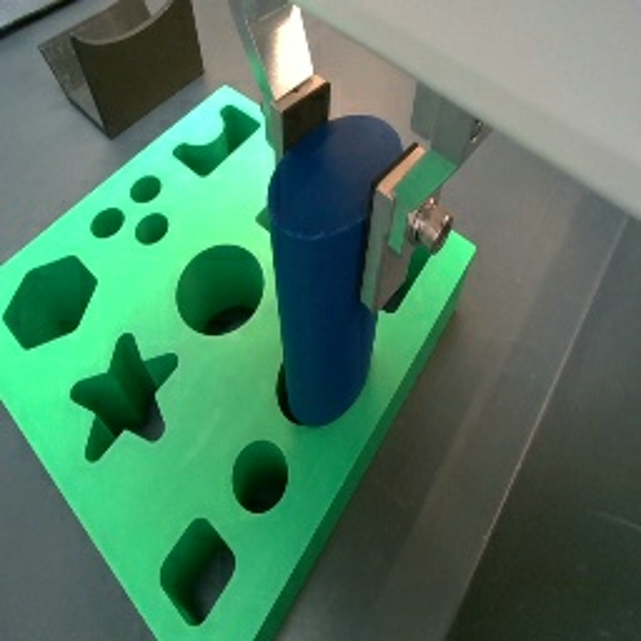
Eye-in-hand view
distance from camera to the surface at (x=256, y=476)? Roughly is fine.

0.22 m from the camera.

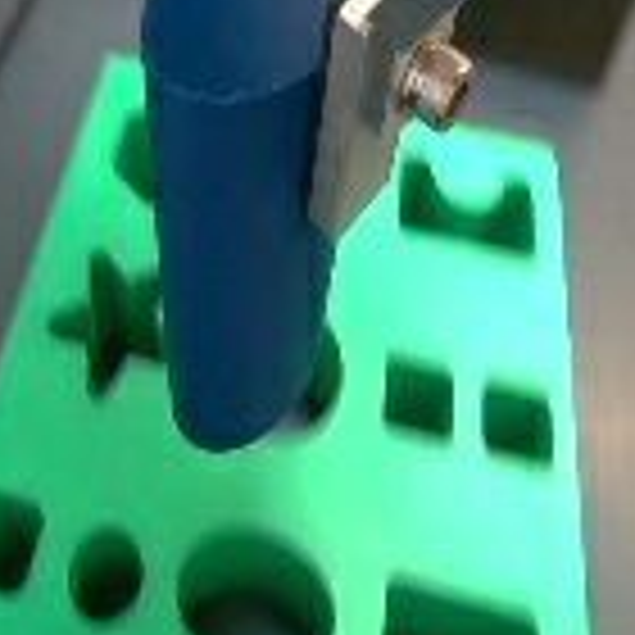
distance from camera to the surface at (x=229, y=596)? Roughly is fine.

0.30 m from the camera.

